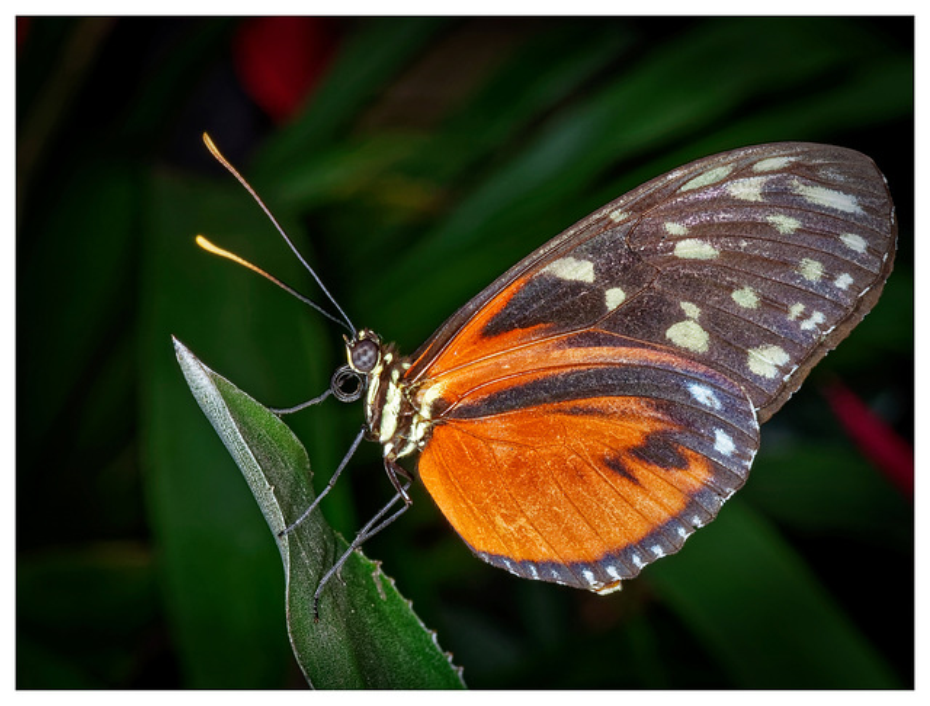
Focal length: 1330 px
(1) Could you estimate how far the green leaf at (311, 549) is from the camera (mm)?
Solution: Somewhere near 97 millimeters.
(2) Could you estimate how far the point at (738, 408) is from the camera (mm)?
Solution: Somewhere near 116 millimeters.
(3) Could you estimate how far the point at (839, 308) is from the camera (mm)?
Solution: Somewhere near 114 millimeters.
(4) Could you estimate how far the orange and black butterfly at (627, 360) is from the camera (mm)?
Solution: Somewhere near 118 millimeters.
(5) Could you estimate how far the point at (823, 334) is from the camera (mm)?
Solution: Somewhere near 114 millimeters.
